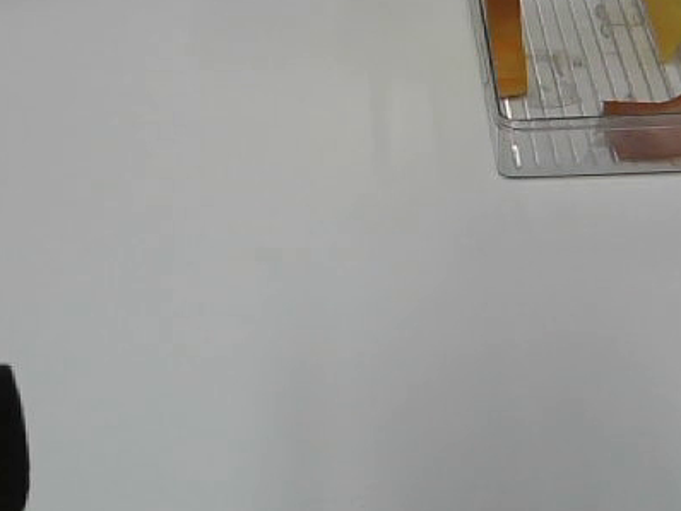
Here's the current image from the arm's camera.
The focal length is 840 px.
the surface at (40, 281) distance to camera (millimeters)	442
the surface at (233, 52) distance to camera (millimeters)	544
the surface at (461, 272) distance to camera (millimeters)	432
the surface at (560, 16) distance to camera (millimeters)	550
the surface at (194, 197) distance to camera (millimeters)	471
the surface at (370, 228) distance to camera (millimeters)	452
